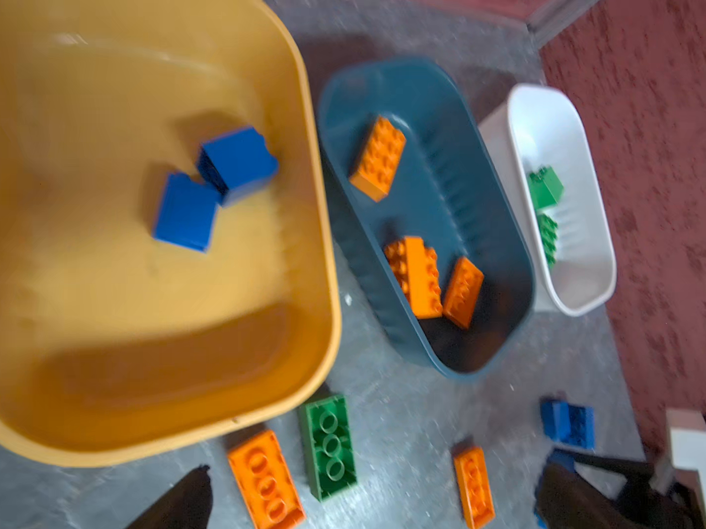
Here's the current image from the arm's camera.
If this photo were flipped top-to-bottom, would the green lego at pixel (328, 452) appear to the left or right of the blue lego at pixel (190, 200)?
right
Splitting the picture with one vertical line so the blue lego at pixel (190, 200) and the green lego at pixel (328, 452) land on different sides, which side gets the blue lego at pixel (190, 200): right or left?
left
